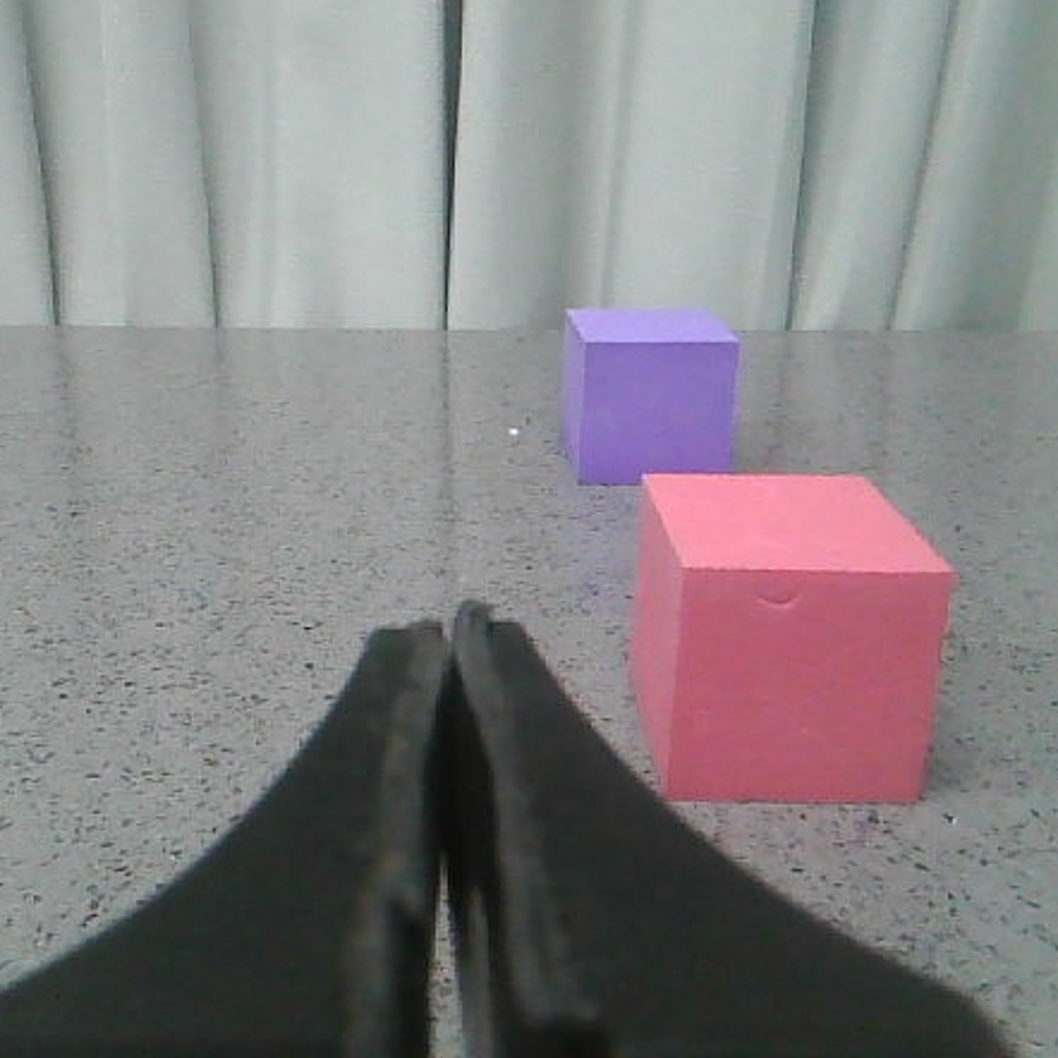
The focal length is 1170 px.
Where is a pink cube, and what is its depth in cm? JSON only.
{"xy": [791, 597], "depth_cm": 25.9}
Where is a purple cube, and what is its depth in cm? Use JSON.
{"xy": [647, 400], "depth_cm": 46.0}
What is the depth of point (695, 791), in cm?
27.6
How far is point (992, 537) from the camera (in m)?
0.422
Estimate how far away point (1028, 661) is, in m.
0.339
